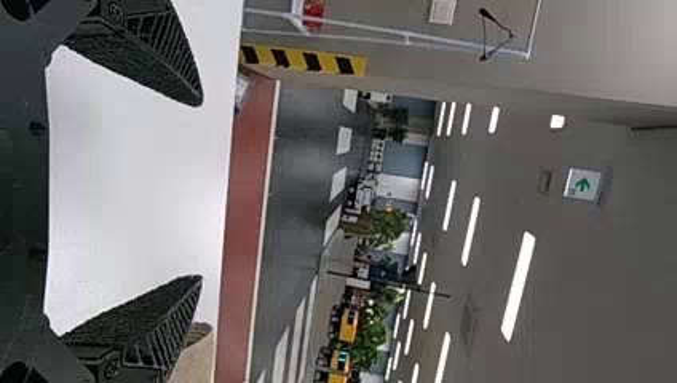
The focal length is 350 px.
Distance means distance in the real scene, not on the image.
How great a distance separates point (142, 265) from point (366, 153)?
478.72 inches

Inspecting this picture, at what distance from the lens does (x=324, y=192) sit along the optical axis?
234.66 inches

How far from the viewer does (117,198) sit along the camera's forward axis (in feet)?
0.935

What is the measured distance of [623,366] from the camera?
2170 millimetres

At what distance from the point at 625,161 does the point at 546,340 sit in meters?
1.692

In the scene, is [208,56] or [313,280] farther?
[313,280]

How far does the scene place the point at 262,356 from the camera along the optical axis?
3.868 metres

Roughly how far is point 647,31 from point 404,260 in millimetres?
11127

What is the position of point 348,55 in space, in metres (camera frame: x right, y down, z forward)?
(0.056, -0.744, 1.899)

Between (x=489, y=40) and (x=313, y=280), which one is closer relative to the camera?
(x=489, y=40)

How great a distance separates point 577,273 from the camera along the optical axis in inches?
110.61

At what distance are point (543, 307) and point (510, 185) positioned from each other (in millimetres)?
1865

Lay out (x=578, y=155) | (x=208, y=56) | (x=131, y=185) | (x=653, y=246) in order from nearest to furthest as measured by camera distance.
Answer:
1. (x=131, y=185)
2. (x=208, y=56)
3. (x=653, y=246)
4. (x=578, y=155)

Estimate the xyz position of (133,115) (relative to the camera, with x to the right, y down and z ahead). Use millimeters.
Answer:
(-171, -62, 286)

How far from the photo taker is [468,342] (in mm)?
5241

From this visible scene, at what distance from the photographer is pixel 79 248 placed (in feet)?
0.839

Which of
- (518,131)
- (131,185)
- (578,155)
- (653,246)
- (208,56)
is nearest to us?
(131,185)

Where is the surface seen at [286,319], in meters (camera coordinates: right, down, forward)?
(-0.708, 1.768, 4.692)

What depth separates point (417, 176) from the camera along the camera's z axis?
1354.9 cm

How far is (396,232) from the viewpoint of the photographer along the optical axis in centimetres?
924.0

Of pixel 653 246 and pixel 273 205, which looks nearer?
pixel 653 246

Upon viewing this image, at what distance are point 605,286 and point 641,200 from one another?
0.660 metres

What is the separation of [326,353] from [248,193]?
620.9cm
